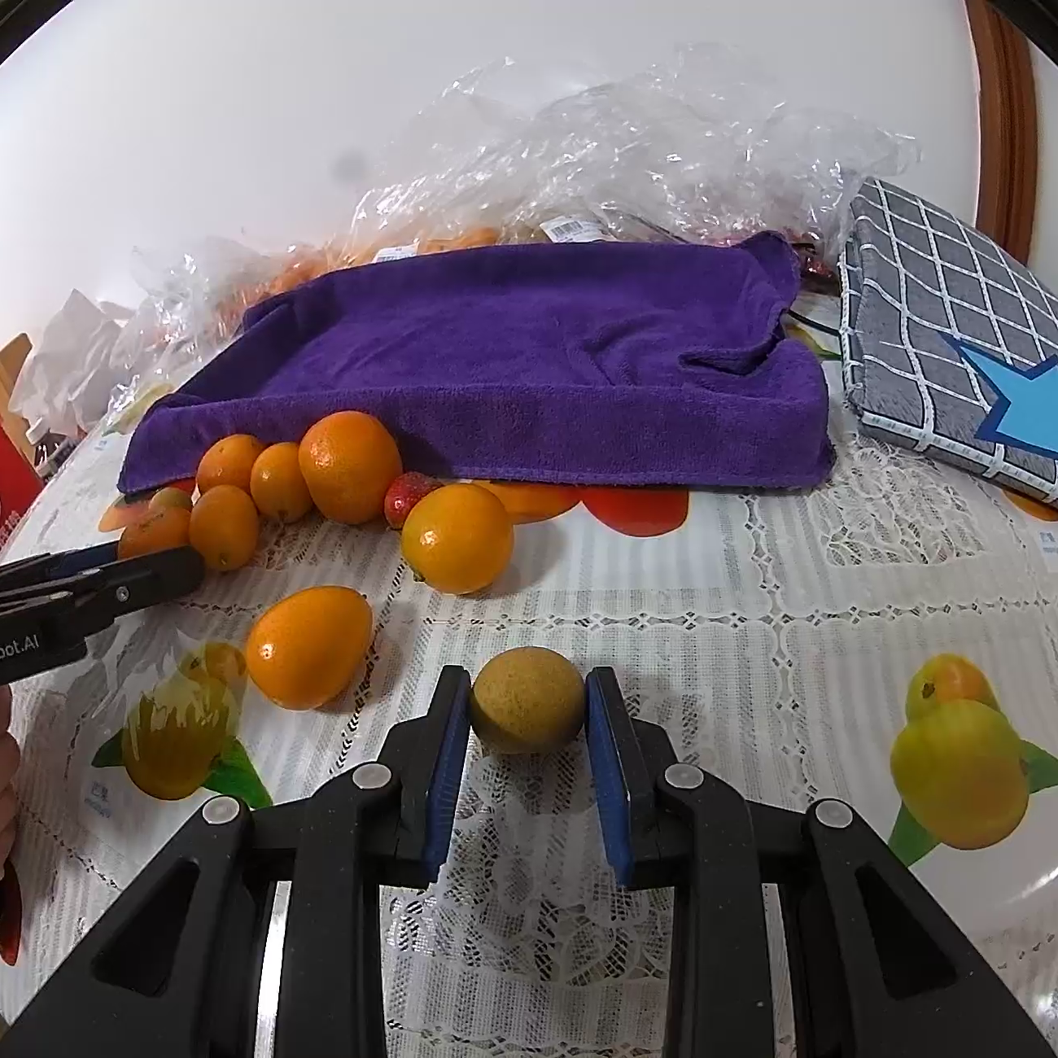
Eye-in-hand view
**If the robot finishes with the rounder orange near (x=347, y=449) and moves on to the small yellow round fruit near (x=528, y=696), is its sideways motion in the image to the right or left? Answer in JSON.**
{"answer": "right"}

**A bar sliding in from the left side of the image would reach which one last, the small yellow round fruit near (x=528, y=696) or the rounder orange near (x=347, y=449)? Answer in JSON.**
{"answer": "the small yellow round fruit"}

